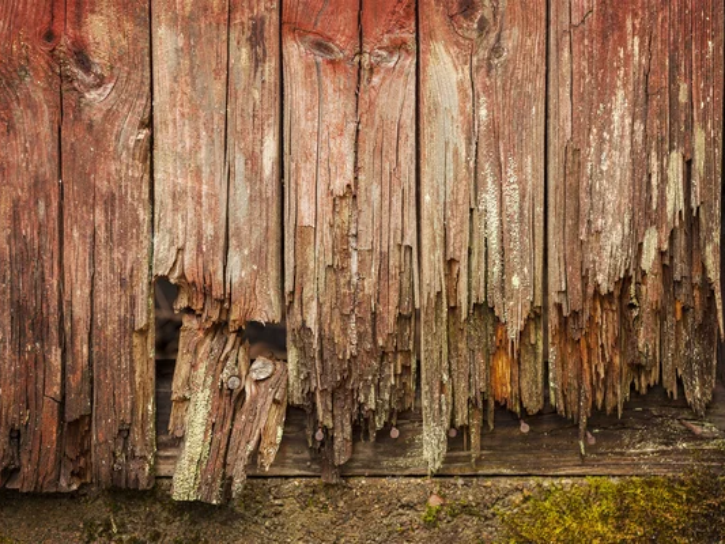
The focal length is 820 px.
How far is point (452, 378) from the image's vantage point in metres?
2.25

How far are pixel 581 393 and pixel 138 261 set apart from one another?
4.15ft

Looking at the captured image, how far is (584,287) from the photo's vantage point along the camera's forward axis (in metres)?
2.19

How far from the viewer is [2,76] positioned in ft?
7.19

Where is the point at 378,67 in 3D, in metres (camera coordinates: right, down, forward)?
(0.04, -0.54, 2.17)

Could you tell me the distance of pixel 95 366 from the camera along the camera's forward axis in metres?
2.24

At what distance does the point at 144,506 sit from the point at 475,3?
164 centimetres

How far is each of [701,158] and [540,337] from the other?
0.64m

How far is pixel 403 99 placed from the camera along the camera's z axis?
217 centimetres

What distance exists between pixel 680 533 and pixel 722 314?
61cm

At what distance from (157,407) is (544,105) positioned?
4.45ft

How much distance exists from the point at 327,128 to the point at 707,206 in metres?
1.03

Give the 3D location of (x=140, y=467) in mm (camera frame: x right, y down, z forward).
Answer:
(-613, 540, 2267)

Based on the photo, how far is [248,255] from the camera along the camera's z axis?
87.0 inches

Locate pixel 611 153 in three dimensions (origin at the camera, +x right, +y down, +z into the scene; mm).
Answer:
(657, -314, 2149)

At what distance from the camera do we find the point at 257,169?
2.20m

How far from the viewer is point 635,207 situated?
216cm

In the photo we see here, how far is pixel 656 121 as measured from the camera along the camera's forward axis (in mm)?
2140
